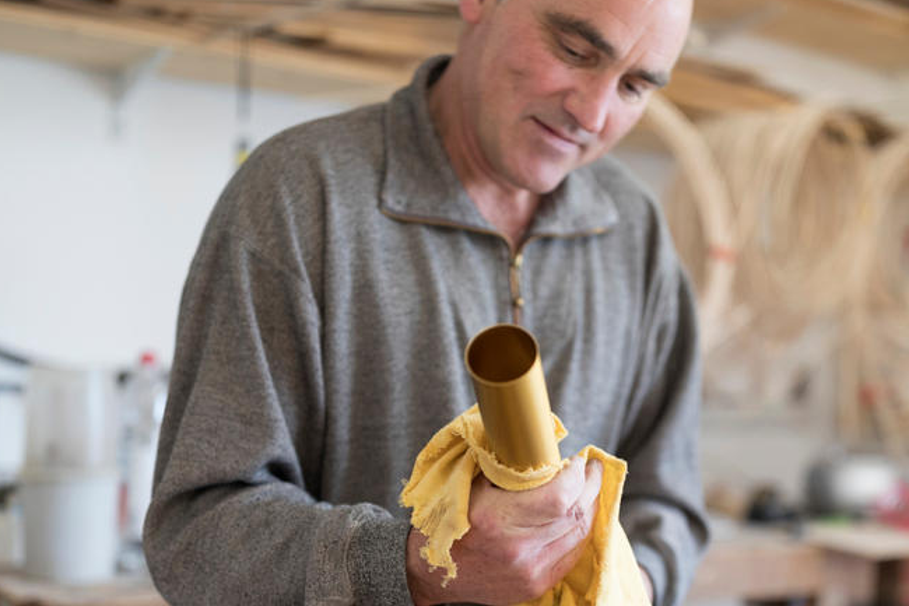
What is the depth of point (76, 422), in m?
1.78
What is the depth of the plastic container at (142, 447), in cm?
188.4
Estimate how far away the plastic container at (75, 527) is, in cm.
172.2
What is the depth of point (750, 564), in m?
2.40
